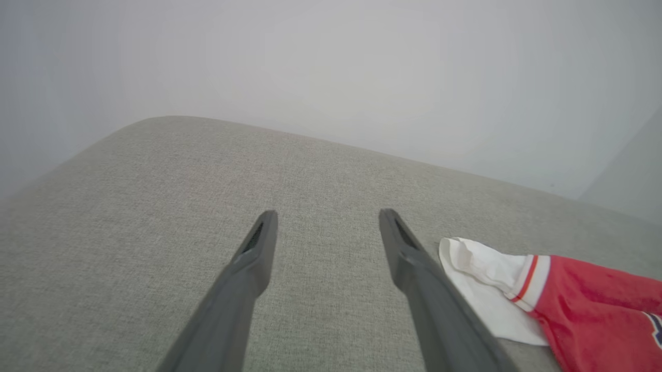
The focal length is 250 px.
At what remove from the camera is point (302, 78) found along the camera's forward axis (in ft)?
1.664

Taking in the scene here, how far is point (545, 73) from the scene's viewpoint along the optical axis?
0.495 meters

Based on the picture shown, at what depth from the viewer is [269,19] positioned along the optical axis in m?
0.450

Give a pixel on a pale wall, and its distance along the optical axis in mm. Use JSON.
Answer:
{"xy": [362, 61], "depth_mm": 489}

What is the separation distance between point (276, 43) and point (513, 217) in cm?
49.0

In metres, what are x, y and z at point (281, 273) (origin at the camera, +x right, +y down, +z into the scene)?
(-0.038, 0.058, 0.195)

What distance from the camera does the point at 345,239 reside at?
0.764 feet

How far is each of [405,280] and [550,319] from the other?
0.646ft

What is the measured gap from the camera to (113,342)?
0.141 metres

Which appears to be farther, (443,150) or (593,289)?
(443,150)

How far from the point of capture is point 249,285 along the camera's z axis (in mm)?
73

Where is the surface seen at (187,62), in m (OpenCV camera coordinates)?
(-0.286, -0.272, 0.494)

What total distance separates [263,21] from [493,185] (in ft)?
1.622

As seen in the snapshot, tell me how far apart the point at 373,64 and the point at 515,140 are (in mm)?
385

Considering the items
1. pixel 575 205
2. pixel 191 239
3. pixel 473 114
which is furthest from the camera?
pixel 473 114

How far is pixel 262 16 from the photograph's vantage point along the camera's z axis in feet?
1.469

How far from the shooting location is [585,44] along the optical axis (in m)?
0.460
